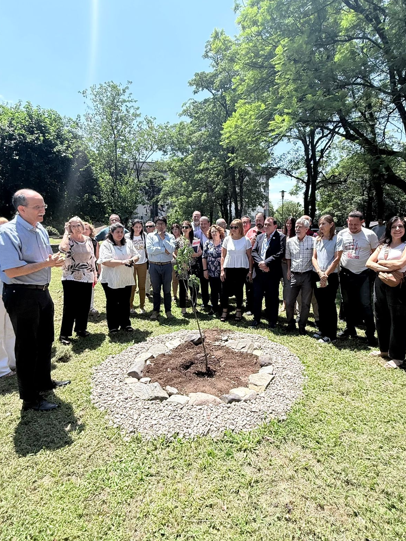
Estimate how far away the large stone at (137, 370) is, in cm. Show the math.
Endpoints: (141, 359), (136, 378)
Actual span: about 29.0 cm
Span in pixels = sqrt((141 - 136)^2 + (378 - 359)^2) = 20 px
Focal length: about 280 px
Depth = focal length * actual span / span in pixels = 280 * 29.0 / 20 = 406.0 cm
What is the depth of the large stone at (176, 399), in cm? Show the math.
Endpoints: (168, 397), (189, 400)
Actual span: about 24.3 cm
Span in pixels = sqrt((189 - 168)^2 + (400 - 397)^2) = 21 px
Depth = focal length * actual span / span in pixels = 280 * 24.3 / 21 = 324.0 cm
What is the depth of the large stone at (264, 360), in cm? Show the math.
Endpoints: (257, 360), (272, 360)
Actual span: about 23.1 cm
Span in pixels = 272 - 257 = 15 px
Depth = focal length * actual span / span in pixels = 280 * 23.1 / 15 = 431.2 cm
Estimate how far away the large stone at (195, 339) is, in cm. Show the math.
Endpoints: (184, 340), (204, 337)
Actual span: about 37.0 cm
Span in pixels = sqrt((204 - 184)^2 + (340 - 337)^2) = 20 px
Depth = focal length * actual span / span in pixels = 280 * 37.0 / 20 = 518.0 cm
